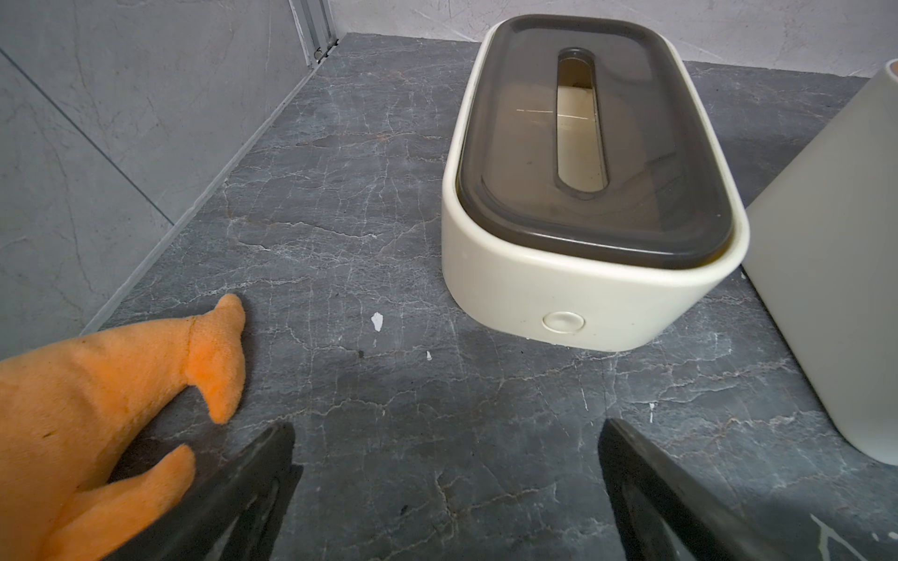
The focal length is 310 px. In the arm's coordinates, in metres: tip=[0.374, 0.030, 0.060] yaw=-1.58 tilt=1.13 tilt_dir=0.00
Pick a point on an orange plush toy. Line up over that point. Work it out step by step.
Orange plush toy: at (97, 388)
Spot straight below the gripper: (451, 469)
Offset right in the picture ≈ -0.134 m
Offset up in the picture ≈ 0.021 m
Picture right, in the arm's axes = (cos(yaw), sin(yaw)) = (cos(-1.58), sin(-1.58)) = (-0.009, -1.000)
Picture up, in the arm's axes = (-sin(yaw), cos(yaw)) = (1.000, -0.009)
Move = offset right × picture right + offset up × picture up = -0.134 × (-0.009, -1.000) + 0.021 × (1.000, -0.009) = (0.022, 0.134) m
New position = tip + move = (0.374, 0.030) + (0.022, 0.134) = (0.396, 0.164) m
Length of the move = √(0.022² + 0.134²) = 0.136 m
Already lined up (within 0.02 m)? 0.136 ≥ 0.02, so no
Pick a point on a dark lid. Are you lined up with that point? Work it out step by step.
Dark lid: at (593, 194)
Spot straight below the gripper: (451, 469)
Offset right in the picture ≈ 0.058 m
Offset up in the picture ≈ 0.083 m
Picture right, in the arm's axes = (cos(yaw), sin(yaw)) = (cos(-1.58), sin(-1.58)) = (-0.009, -1.000)
Picture up, in the arm's axes = (-sin(yaw), cos(yaw)) = (1.000, -0.009)
Move = offset right × picture right + offset up × picture up = 0.058 × (-0.009, -1.000) + 0.083 × (1.000, -0.009) = (0.082, -0.059) m
New position = tip + move = (0.374, 0.030) + (0.082, -0.059) = (0.456, -0.029) m
Length of the move = √(0.082² + (-0.059)²) = 0.101 m
Lined up (within 0.02 m)? 0.101 ≥ 0.02, so no
